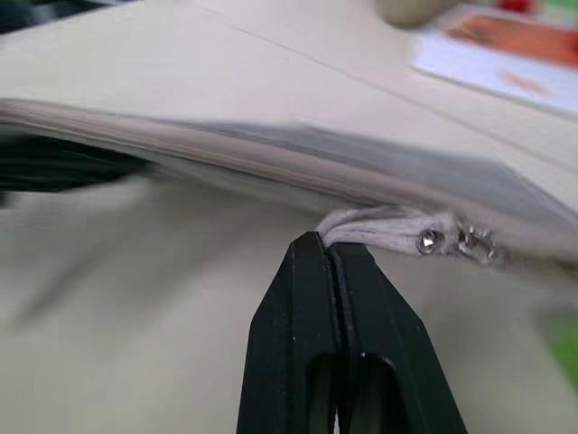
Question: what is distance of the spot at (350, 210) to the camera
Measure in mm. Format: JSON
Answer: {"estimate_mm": 89}

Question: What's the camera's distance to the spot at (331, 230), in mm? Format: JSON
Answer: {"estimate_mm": 83}

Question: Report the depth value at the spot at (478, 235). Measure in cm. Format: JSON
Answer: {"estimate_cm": 8.7}

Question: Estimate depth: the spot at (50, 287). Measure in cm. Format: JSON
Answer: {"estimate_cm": 15.9}

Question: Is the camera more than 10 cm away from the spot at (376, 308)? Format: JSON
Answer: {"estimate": false}

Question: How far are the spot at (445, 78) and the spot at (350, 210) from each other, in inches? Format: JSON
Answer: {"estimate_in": 11.1}

